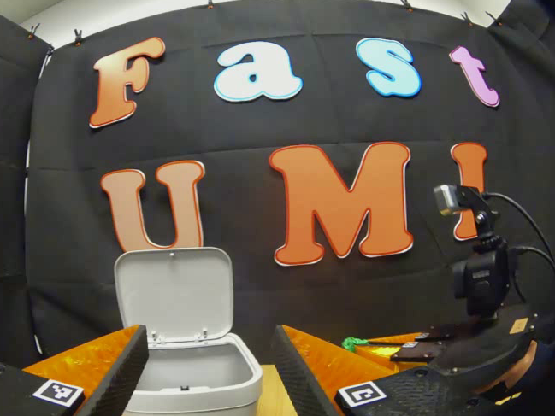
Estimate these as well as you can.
Point column 109, row 273 sits 69.3 centimetres from the camera.
Measured in 3D, the distance from point column 256, row 259 to point column 182, row 120 is 48.5 centimetres.
The z-distance from the camera to point column 266, row 151 is 69.8 centimetres.
Measured point to point, point column 109, row 384 and point column 266, row 151 are 67.6 centimetres apart.
